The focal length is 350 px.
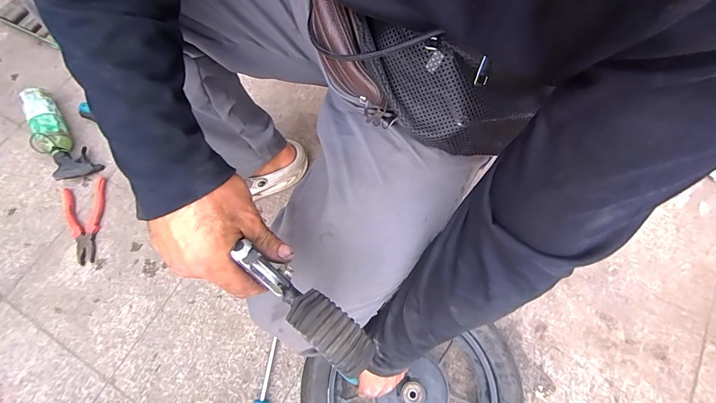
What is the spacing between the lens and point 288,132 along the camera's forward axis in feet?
2.659

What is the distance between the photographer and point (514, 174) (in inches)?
9.75

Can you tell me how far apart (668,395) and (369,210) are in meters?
0.652

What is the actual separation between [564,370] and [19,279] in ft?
3.516

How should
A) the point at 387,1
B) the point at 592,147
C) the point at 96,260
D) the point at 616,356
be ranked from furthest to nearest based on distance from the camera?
the point at 96,260
the point at 616,356
the point at 387,1
the point at 592,147

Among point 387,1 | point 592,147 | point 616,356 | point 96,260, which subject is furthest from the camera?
point 96,260

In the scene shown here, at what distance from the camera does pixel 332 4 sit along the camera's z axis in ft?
1.124

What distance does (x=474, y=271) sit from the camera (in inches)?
12.33

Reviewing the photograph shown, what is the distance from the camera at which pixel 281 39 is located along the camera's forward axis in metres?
0.431

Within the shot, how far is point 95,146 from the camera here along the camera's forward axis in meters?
0.810

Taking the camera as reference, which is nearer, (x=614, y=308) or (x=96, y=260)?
(x=614, y=308)

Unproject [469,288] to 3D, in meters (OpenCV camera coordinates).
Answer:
(0.105, 0.082, 0.323)

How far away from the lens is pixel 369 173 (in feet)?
1.270

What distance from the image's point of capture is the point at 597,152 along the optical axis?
0.653 feet

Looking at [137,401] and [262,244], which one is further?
[137,401]

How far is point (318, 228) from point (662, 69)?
298 mm

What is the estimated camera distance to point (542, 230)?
24.9 centimetres

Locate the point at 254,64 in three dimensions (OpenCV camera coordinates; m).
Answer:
(-0.137, -0.182, 0.457)

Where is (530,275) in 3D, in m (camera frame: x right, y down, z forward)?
(0.139, 0.060, 0.280)

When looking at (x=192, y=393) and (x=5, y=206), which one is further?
(x=5, y=206)

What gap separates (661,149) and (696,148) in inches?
0.52

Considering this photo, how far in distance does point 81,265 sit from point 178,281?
0.210 meters

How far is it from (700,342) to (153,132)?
89.9cm
